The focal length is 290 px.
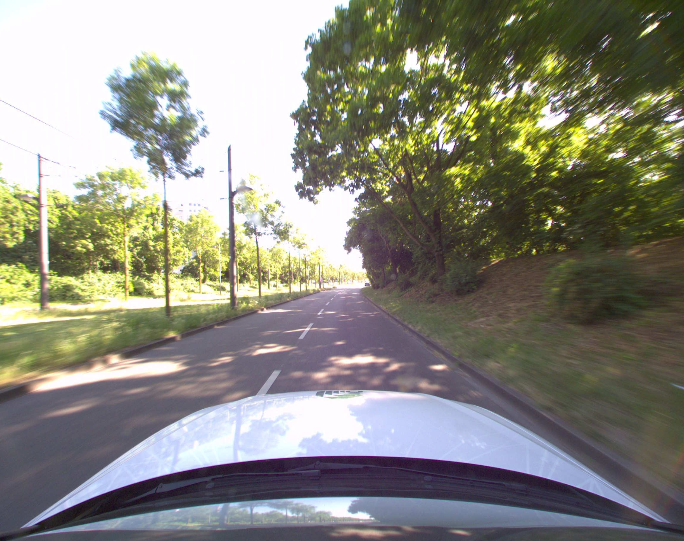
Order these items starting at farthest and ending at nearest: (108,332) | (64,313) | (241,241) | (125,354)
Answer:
(241,241) → (64,313) → (108,332) → (125,354)

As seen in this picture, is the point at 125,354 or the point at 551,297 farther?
the point at 125,354

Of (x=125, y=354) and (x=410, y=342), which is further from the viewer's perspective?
(x=410, y=342)

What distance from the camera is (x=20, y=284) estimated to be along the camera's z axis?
2284cm

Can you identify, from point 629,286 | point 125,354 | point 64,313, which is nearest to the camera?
point 629,286

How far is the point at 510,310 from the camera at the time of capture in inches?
289

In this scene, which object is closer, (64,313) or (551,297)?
(551,297)

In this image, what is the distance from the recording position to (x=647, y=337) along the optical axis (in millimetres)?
4000

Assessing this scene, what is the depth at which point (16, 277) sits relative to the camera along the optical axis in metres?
22.8

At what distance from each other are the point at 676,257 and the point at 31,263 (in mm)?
41344

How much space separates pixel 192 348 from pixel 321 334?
3.50 meters

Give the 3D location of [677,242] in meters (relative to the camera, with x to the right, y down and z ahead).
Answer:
(6.98, -0.57, 6.18)

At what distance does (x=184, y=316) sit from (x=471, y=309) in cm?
961

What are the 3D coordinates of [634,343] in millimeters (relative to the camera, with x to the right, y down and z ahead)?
(3979, 986, 3975)

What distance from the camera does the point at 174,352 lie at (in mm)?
6347

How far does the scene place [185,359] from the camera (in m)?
5.77

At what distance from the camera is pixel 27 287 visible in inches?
907

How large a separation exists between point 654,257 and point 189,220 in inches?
1217

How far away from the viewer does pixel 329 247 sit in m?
60.0

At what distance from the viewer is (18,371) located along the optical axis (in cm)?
417

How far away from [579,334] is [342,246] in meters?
33.9

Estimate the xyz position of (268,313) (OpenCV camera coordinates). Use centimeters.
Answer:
(-378, 217, 1449)

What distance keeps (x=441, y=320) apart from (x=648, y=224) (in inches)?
213
